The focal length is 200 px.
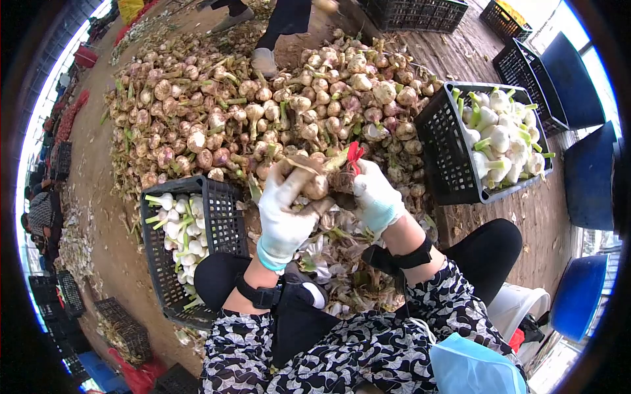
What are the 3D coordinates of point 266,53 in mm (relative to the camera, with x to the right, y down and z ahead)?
(-200, -517, 627)

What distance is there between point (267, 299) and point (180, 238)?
0.44 m

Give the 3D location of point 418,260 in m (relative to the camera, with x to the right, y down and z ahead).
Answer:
(0.141, 0.101, 0.248)

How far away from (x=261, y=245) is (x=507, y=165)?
519 mm

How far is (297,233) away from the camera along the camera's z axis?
9.83 inches

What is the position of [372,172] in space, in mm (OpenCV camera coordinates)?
(73, -23, 270)

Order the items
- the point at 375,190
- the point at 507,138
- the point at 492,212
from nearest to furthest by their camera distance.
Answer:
the point at 375,190 → the point at 507,138 → the point at 492,212

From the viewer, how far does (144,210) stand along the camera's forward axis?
0.47 m

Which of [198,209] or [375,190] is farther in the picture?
[198,209]

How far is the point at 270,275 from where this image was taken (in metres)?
0.26

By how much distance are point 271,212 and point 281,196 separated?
2.4cm

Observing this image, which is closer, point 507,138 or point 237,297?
point 237,297

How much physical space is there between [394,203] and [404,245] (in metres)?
0.06

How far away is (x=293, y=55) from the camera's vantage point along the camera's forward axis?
2.406 ft

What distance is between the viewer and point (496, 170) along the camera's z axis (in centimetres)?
31.8

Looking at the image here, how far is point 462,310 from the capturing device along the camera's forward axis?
0.19 meters

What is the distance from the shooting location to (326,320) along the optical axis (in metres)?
0.38

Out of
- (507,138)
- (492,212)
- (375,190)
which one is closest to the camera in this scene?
(375,190)

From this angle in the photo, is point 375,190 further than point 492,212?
No

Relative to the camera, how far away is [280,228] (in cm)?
24.4

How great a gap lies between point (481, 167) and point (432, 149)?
20.2 cm

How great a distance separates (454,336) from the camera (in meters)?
0.12

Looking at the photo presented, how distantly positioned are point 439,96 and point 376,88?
188 mm
